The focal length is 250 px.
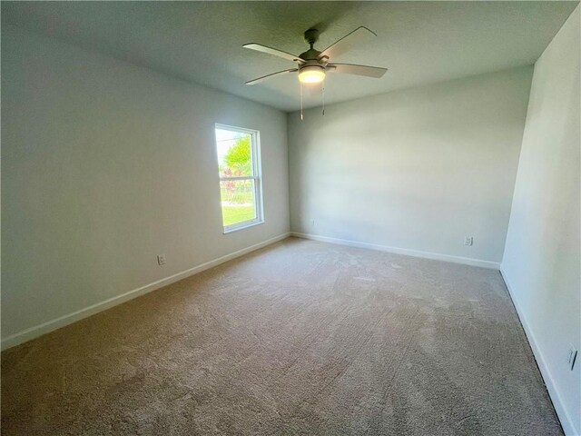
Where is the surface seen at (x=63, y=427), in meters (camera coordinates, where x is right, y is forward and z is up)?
(-1.21, 1.31, -1.11)

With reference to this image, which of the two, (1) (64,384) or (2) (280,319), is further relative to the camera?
(2) (280,319)

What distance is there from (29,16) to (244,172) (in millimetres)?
2588

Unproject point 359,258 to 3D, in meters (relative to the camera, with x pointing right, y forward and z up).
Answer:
(1.03, 3.68, -0.61)

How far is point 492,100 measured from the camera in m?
2.94

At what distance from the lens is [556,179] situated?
173 cm

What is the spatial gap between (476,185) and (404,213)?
941 mm

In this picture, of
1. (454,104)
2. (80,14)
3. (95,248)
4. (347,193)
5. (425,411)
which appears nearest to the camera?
(425,411)

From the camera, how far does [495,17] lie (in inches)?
69.7

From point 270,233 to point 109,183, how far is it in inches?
104

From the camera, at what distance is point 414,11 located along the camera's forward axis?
5.56 ft

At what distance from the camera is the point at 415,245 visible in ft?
12.2

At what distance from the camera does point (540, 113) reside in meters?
2.27

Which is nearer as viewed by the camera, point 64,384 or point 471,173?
point 64,384

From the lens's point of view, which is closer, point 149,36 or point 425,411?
point 425,411

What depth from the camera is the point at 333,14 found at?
5.68 feet

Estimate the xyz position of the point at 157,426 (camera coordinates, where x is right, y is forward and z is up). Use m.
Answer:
(-0.71, 1.30, -1.11)

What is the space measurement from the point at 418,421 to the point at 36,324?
9.45ft

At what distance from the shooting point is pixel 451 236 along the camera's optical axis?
11.2 ft

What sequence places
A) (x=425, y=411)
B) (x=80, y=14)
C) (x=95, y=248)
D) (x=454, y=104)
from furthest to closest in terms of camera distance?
1. (x=454, y=104)
2. (x=95, y=248)
3. (x=80, y=14)
4. (x=425, y=411)

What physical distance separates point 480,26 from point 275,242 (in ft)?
12.3

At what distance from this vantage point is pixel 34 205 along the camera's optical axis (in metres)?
1.94

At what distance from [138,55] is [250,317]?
104 inches
